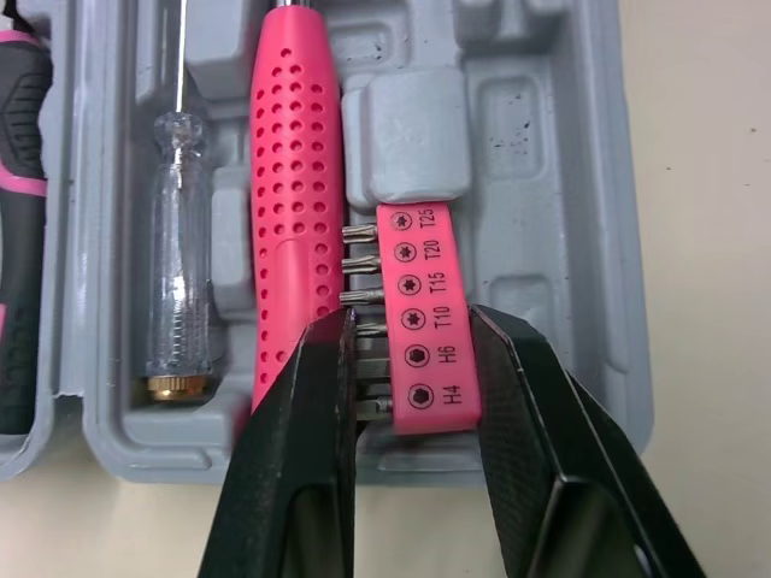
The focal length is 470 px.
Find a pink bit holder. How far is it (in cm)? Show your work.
Position in the image: (429, 313)
Edge pixels: (419, 202), (439, 432)
Size in pixels = sqrt((439 - 419)^2 + (432 - 202)^2) = 231 px
Actual size: about 4.8 cm
Depth = focal length * actual size / size in pixels = 470 * 4.8 / 231 = 9.8 cm
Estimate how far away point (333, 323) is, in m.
0.090
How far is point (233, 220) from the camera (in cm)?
11.5
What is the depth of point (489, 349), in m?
0.085
